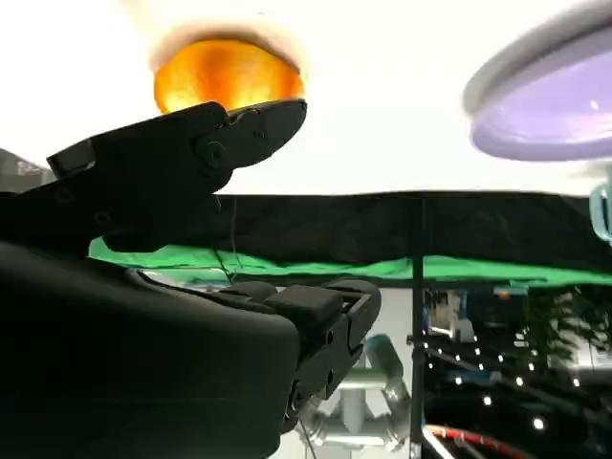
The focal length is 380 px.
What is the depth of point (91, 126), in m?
0.357
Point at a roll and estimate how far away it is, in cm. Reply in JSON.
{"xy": [229, 73], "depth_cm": 22.7}
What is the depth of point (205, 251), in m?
0.852
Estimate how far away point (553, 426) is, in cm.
403.9
